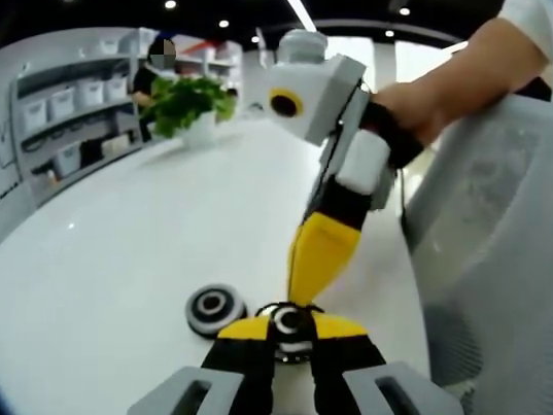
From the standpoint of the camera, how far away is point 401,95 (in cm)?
13.6

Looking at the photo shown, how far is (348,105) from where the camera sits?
0.436 feet

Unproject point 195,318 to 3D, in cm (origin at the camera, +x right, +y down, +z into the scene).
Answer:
(-5.5, 7.3, 12.5)

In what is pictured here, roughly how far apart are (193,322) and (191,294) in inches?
1.90

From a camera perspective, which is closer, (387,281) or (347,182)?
(347,182)

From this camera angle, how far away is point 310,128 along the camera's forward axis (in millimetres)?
162

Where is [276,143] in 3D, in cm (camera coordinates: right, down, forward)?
(-0.1, -20.0, 66.6)

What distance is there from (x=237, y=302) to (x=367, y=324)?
91mm

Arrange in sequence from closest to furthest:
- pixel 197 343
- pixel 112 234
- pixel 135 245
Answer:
pixel 197 343
pixel 135 245
pixel 112 234

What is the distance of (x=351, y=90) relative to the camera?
0.410 feet

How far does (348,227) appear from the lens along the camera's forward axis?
3.99 inches

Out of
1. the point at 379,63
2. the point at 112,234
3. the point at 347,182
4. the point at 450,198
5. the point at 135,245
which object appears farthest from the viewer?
the point at 379,63

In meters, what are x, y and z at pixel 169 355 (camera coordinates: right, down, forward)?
(-0.076, 0.101, 0.113)

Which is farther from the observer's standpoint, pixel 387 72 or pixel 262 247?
pixel 387 72

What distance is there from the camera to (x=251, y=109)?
2104 mm

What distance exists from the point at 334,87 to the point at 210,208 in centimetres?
23.9

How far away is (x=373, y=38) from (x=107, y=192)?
18.069ft

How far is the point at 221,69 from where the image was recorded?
11.485 feet

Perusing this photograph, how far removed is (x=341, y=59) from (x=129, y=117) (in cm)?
300.5

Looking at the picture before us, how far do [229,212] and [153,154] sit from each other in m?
0.76

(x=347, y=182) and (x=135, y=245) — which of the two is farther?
(x=135, y=245)

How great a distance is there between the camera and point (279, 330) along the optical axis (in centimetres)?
11.4

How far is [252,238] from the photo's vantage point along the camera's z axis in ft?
0.76
